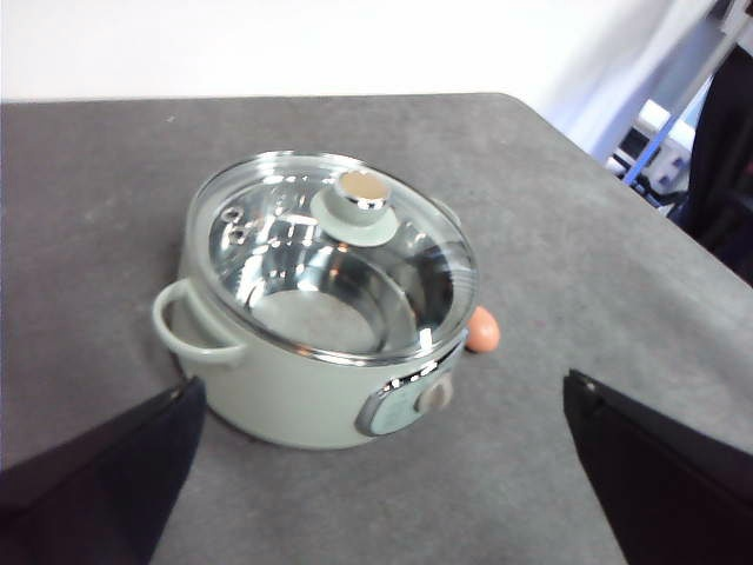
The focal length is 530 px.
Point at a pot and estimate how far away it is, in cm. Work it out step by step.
Position in the image: (284, 390)
Edge pixels: (182, 251), (461, 356)
Apparent span = sqrt((461 - 182)**2 + (356 - 251)**2) = 298 px
Real span ~ 22.4 cm
Depth = focal length * real span / apparent span = 530 * 22.4 / 298 = 39.8 cm
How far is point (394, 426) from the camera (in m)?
0.416
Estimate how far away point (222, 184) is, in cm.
43.4
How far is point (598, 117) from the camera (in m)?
1.447
